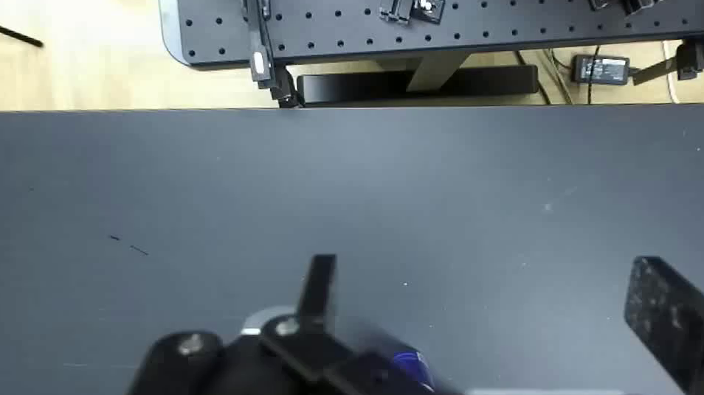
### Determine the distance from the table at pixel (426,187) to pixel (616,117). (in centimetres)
24 cm

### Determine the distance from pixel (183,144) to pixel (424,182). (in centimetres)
28 cm

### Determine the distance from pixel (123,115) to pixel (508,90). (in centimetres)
93 cm

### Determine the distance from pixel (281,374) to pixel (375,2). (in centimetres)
51 cm

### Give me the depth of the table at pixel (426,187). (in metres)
0.64 m

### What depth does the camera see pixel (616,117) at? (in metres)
0.63 m

